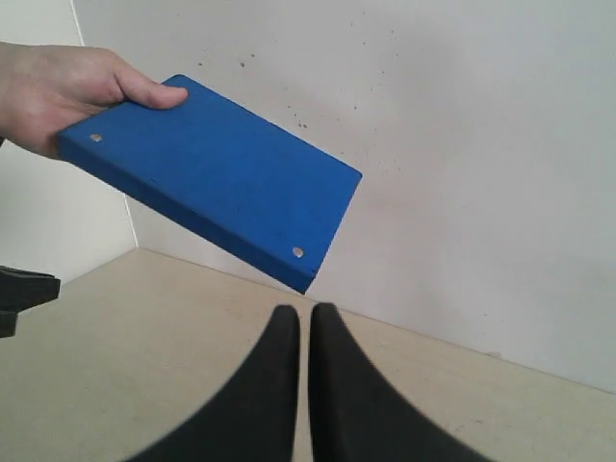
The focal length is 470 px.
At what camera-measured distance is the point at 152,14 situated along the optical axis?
0.791 meters

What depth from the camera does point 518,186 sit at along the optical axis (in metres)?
0.570

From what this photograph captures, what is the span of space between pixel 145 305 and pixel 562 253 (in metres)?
0.710

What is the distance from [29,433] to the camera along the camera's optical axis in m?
0.630

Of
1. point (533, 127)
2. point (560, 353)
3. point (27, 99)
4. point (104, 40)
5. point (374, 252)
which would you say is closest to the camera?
point (27, 99)

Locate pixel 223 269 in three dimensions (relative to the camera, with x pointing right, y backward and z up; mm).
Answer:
(-175, -1002, -121)

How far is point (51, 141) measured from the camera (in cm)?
30.8

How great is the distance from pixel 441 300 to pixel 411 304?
0.171ft

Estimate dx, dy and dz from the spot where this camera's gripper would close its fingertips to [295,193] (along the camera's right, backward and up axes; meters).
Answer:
(-0.007, -0.199, 0.044)

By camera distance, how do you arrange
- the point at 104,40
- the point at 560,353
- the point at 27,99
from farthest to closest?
the point at 104,40, the point at 560,353, the point at 27,99

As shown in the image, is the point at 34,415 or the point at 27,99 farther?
the point at 34,415

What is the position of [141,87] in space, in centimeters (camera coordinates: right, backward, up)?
(-11.3, -32.7, 8.5)

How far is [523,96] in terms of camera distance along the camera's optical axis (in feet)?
1.729

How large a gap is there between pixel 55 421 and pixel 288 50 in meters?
0.600

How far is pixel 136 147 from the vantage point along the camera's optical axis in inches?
12.00

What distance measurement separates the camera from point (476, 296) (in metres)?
0.666

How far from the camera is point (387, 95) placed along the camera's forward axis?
618 mm

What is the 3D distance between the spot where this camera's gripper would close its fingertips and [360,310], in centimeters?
70.5

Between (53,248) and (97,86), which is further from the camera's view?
(53,248)

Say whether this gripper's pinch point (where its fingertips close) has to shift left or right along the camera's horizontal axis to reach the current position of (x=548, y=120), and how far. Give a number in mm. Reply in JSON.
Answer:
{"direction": "right", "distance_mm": 264}

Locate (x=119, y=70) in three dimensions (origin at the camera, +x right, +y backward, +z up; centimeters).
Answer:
(-12.6, -32.2, 9.5)

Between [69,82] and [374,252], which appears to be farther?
[374,252]

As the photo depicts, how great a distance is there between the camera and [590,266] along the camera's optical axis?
56.1 centimetres

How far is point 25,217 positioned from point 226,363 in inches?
19.25

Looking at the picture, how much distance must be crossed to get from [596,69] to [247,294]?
2.180 feet

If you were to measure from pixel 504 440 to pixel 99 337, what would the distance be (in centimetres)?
64.6

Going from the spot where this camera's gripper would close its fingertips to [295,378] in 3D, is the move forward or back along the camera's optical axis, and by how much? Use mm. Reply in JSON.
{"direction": "back", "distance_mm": 31}
